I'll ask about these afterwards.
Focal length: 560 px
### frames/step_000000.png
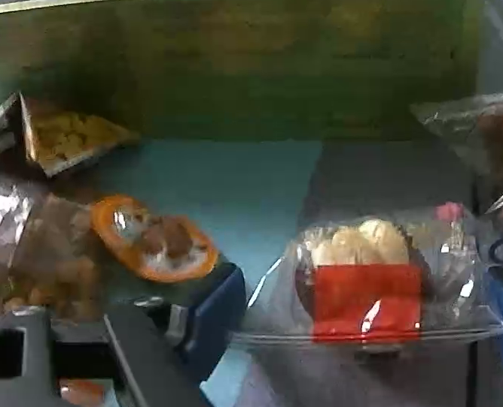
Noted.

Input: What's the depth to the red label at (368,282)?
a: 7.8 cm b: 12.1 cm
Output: b
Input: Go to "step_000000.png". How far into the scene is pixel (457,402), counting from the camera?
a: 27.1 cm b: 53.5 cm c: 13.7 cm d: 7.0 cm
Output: c
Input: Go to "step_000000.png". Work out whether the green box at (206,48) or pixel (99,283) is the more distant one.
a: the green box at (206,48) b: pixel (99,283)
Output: a
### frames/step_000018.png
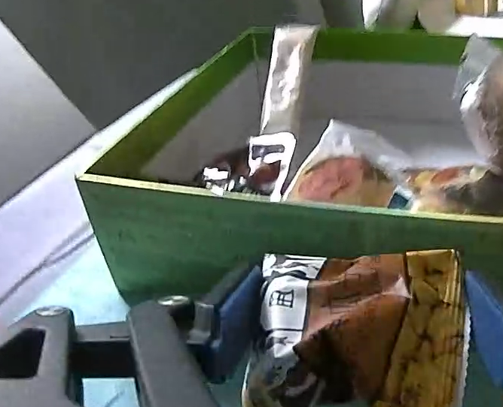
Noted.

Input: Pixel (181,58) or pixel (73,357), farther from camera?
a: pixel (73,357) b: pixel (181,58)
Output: b
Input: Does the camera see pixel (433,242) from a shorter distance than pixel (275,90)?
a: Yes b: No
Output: a
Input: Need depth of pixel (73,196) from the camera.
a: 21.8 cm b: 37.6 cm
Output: b
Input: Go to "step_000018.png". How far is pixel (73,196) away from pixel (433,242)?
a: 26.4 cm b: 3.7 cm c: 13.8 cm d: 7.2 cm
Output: a
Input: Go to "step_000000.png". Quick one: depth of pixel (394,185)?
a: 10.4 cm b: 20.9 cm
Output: b
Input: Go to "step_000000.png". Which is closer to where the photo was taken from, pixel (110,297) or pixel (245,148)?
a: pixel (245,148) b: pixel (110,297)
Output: b
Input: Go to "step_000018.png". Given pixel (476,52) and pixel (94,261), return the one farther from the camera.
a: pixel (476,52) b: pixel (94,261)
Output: b
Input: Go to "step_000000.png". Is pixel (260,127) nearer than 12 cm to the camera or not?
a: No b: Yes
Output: a
